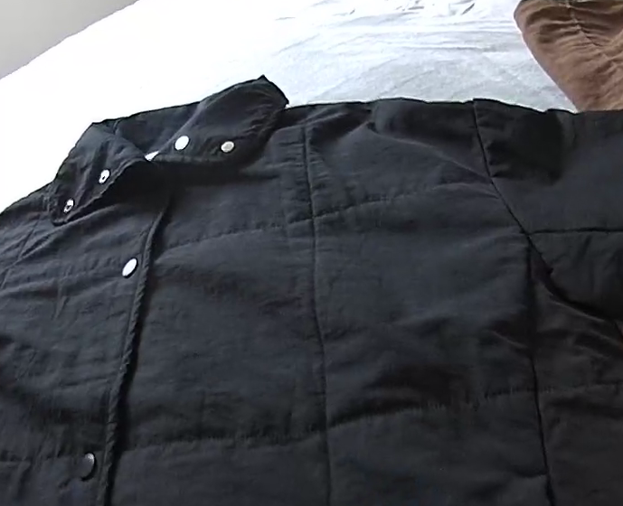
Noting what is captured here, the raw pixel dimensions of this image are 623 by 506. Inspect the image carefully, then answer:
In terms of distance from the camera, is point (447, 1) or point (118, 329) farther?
point (447, 1)

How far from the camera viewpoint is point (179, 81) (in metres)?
0.758

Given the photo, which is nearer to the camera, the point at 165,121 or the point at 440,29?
the point at 165,121

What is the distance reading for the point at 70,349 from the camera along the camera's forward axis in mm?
368

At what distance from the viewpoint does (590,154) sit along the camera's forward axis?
35.9cm

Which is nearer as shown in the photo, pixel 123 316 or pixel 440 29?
pixel 123 316

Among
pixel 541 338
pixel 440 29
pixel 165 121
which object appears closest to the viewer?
pixel 541 338

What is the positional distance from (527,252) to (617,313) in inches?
2.53

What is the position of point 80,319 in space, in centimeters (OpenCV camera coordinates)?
(-17.0, 4.3, 39.1)

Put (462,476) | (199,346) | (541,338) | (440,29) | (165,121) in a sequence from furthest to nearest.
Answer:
(440,29) > (165,121) > (199,346) > (541,338) > (462,476)

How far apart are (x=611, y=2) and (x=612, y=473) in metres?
0.583

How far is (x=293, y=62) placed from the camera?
0.704 meters

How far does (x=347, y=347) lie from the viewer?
306 millimetres

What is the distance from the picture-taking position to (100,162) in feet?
1.667

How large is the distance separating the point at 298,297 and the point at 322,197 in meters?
0.097

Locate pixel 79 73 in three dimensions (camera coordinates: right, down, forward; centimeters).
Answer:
(-42.0, -36.4, 96.6)

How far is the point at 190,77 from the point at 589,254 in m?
0.616

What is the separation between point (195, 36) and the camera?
919 mm

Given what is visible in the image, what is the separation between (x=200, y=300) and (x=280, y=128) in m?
0.197

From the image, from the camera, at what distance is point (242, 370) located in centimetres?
31.4

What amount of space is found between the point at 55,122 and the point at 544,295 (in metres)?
0.751

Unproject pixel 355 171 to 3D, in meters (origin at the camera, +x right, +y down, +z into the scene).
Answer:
(0.033, -0.063, 0.421)

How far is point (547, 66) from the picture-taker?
515mm
